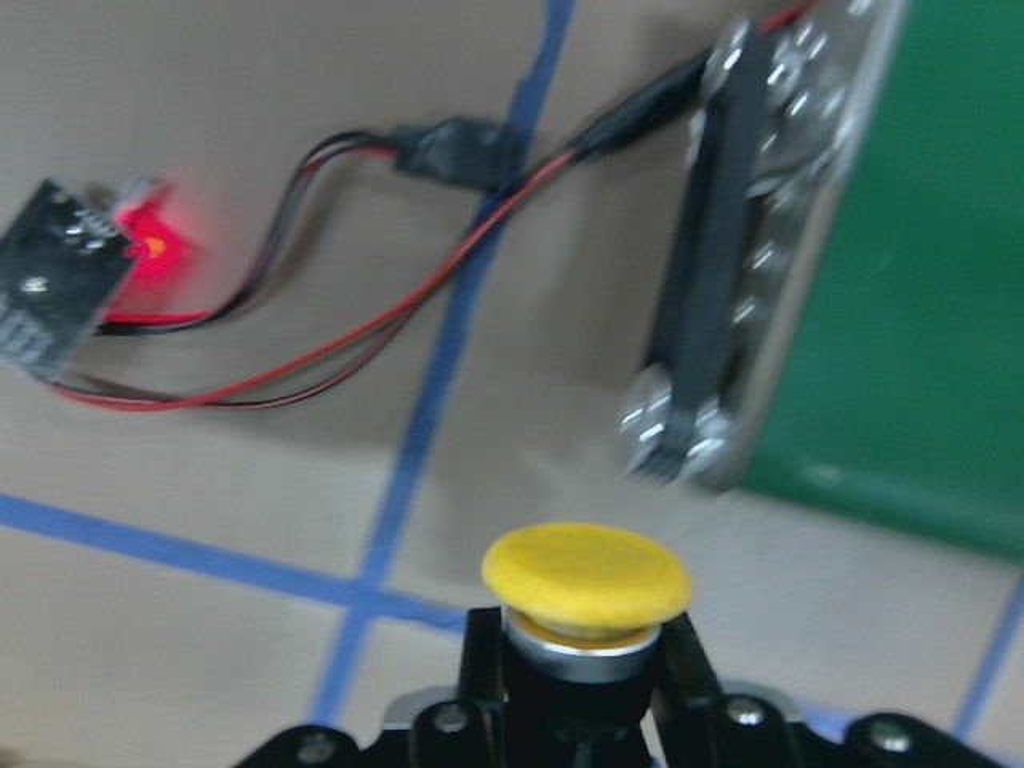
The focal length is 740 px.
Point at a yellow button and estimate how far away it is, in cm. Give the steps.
Location: (592, 583)
Endpoints: (484, 580), (690, 580)
Span in pixels = 690 - 484 = 206 px
True span ≈ 4.0 cm
Distance from the camera = focal length × true span / span in pixels = 740 × 4.0 / 206 = 14.4 cm
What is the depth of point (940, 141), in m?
0.182
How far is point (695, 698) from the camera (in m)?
0.120
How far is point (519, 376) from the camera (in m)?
0.252
